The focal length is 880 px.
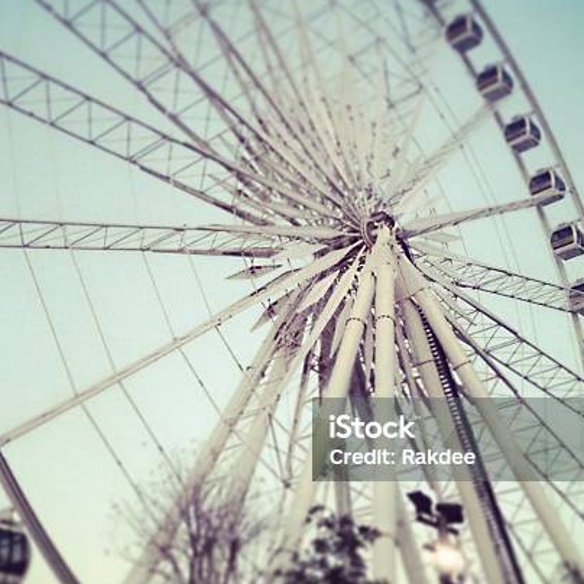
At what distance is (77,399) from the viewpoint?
16.6 meters

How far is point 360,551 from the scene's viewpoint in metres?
15.7

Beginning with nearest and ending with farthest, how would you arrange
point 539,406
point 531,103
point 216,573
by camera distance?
point 216,573, point 539,406, point 531,103

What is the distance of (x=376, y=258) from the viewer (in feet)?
62.0

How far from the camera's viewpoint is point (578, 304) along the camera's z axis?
24185 mm

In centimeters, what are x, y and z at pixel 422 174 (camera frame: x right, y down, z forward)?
(317, -286, 2159)

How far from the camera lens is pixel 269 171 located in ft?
66.4

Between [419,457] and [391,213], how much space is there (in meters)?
5.58

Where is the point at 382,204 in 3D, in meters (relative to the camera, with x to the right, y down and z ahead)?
(2.05, -2.00, 20.25)

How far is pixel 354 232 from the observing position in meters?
19.9

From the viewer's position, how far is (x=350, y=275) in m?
19.1

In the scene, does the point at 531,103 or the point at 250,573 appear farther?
the point at 531,103

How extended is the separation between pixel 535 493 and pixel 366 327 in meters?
5.04

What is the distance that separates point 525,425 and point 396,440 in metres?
6.12

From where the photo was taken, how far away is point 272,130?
19.8m

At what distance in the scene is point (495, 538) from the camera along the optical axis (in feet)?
52.3

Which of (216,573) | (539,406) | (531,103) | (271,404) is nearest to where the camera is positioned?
(216,573)

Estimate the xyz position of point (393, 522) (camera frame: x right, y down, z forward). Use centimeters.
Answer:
(160, 364, 1401)

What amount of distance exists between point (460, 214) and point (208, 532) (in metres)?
9.68

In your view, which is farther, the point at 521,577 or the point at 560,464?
the point at 560,464

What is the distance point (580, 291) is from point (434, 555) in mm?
14356

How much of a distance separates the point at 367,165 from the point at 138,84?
565 centimetres

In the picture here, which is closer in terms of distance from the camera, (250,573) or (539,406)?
(250,573)
